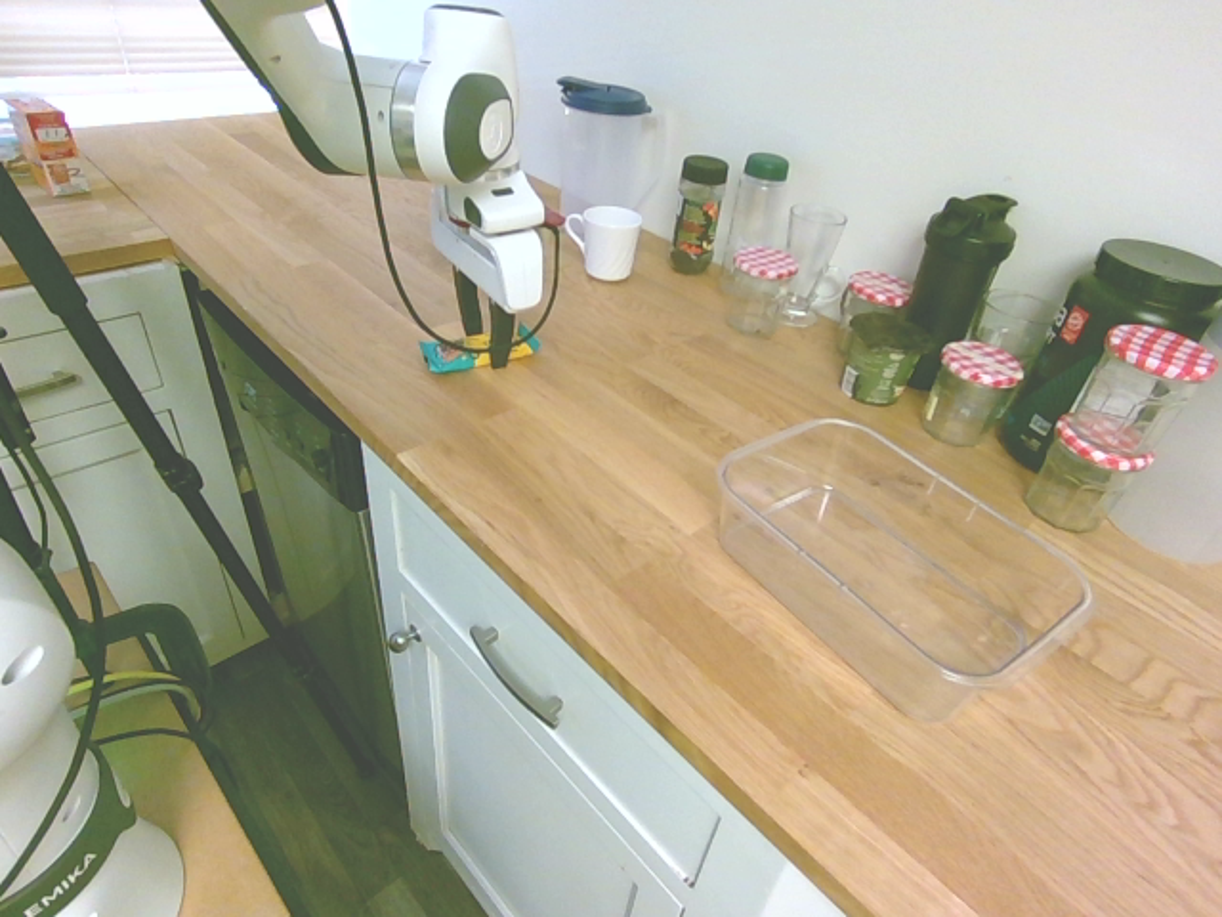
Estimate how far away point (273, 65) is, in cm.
54.4
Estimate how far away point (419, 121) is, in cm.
59.3
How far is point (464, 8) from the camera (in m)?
0.63
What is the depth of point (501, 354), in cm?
82.8
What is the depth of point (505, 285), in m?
0.72
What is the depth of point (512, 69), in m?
0.68
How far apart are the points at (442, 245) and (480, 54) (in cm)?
24.8
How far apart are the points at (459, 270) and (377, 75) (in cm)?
26.0
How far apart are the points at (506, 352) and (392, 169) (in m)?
0.24
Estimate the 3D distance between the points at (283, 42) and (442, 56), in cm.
12.4
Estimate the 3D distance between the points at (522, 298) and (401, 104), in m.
0.20
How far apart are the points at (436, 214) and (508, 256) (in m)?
0.17
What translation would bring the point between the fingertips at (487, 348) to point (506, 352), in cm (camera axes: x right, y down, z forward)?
2.8, 1.0, -4.0
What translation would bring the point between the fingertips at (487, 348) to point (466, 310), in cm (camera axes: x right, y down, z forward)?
-2.4, -4.4, -0.3
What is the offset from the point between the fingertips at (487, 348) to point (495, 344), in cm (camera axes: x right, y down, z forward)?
1.7, 0.4, -5.5
